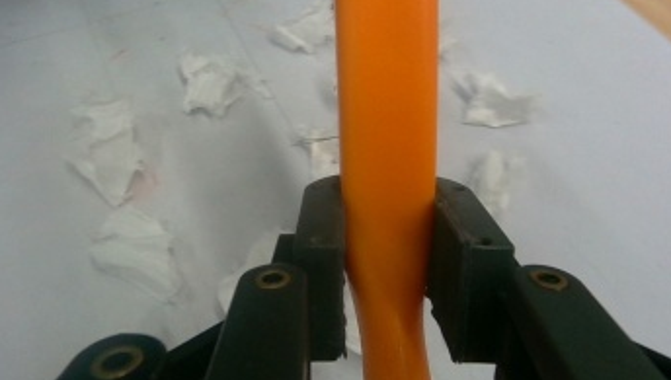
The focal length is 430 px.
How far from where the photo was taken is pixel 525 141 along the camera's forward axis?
0.884 feet

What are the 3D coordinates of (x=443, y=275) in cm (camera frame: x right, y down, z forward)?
(2.2, 1.7, 8.5)

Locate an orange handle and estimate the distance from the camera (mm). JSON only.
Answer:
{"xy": [387, 92], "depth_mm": 86}

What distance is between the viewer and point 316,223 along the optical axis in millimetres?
85

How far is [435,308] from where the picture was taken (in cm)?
9.0

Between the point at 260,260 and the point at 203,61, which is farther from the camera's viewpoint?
the point at 203,61

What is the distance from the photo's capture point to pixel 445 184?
0.106 metres

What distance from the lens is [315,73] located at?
0.956 ft

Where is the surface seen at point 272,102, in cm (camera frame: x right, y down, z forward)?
(-4.1, -5.7, 27.8)

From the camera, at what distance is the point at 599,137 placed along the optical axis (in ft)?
0.897

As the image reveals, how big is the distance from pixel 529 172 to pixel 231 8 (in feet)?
0.797

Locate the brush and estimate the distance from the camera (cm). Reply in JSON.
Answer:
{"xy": [387, 137], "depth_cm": 8.8}

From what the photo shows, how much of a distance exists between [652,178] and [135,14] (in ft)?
1.217

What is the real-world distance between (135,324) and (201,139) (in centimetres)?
11.2

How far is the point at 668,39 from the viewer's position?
1.147ft

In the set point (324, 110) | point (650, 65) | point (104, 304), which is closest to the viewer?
point (104, 304)

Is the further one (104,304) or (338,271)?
(104,304)

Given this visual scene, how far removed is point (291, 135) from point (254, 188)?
0.139 feet

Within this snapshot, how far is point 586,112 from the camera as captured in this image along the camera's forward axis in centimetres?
28.3
